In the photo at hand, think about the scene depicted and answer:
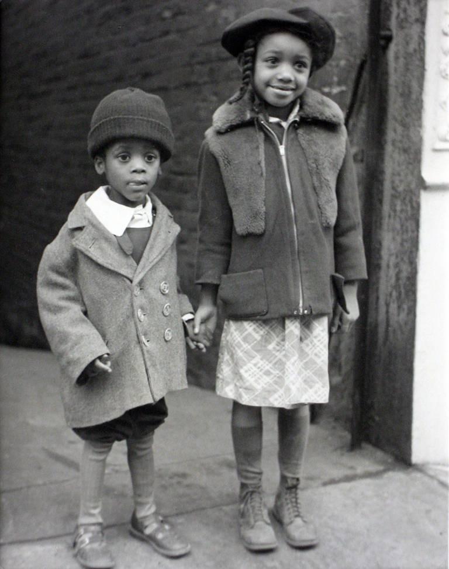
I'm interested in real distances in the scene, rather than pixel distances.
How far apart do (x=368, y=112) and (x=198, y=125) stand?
137 cm

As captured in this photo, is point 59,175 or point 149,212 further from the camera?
point 59,175

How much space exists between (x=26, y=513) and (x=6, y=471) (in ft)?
1.52

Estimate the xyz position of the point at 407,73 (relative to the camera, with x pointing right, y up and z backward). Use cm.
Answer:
(77, 89, -308)

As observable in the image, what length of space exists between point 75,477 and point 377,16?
239cm

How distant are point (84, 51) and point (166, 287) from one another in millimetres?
3454

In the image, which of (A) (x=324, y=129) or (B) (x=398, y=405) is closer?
(A) (x=324, y=129)

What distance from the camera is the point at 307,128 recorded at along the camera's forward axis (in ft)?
8.40

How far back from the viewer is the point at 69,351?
2.30m

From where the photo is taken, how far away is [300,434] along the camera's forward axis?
8.88 ft

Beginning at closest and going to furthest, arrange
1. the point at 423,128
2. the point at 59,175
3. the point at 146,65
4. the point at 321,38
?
the point at 321,38
the point at 423,128
the point at 146,65
the point at 59,175

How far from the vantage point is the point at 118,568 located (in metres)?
2.45

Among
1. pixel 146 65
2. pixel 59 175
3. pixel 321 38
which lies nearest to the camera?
pixel 321 38

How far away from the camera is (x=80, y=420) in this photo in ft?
7.86

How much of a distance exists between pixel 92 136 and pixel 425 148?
4.72 ft

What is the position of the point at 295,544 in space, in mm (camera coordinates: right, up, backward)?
(252, -923, -2596)

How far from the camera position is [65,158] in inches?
230

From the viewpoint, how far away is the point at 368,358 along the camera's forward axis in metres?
3.38

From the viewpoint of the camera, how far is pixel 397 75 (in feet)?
10.2

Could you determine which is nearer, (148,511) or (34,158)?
(148,511)

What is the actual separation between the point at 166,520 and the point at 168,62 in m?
2.90

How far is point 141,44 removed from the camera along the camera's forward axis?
15.5 feet

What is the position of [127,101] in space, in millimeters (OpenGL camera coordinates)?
(-314, 594, -2369)
